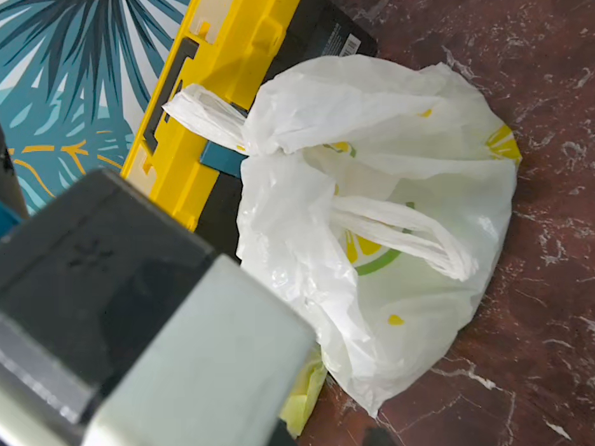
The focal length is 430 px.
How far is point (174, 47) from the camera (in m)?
0.532
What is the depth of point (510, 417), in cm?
30.7
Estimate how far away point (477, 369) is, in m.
0.333
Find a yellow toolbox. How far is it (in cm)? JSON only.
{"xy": [264, 20], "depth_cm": 41.6}
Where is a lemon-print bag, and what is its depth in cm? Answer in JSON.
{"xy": [379, 168], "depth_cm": 31.1}
